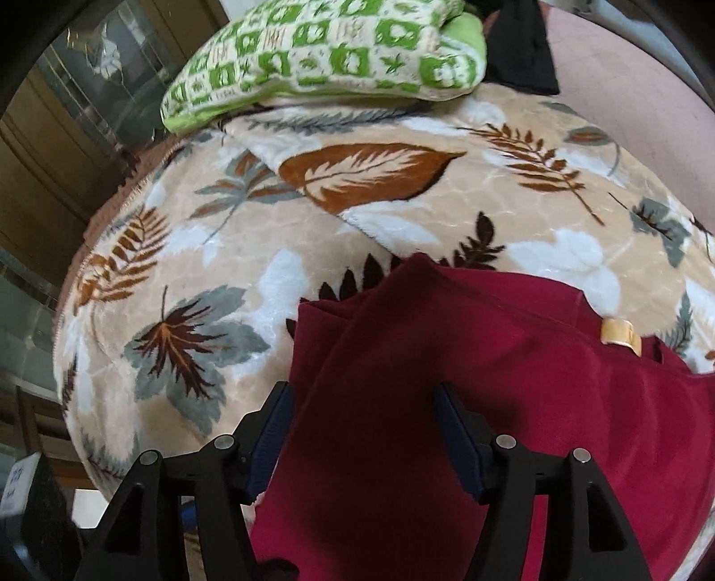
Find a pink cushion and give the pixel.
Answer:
(626,81)

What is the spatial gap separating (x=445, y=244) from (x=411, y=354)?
9.1cm

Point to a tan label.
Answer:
(621,338)

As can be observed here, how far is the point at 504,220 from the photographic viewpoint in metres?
0.185

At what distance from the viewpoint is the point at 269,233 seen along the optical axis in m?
0.220

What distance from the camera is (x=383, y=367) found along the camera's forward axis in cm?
12.8

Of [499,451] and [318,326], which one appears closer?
[499,451]

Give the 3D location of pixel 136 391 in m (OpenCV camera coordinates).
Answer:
(-0.200, 0.066, 0.181)

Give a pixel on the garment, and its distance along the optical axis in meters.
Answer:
(395, 380), 0.125 meters

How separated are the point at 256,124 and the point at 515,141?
31.6 centimetres

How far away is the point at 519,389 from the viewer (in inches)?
4.52

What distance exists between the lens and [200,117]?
0.292 metres

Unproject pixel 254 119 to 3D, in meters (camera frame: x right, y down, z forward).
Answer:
(-0.145, -0.272, 0.289)

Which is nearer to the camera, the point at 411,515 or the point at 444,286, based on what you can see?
the point at 411,515

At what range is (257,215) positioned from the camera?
0.232m

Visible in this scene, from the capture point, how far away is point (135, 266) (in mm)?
233

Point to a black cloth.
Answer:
(519, 54)

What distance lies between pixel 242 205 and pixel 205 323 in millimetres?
126

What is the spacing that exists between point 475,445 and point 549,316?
11.2 cm

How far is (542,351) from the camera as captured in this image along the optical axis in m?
0.119

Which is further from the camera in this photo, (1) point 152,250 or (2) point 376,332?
(1) point 152,250
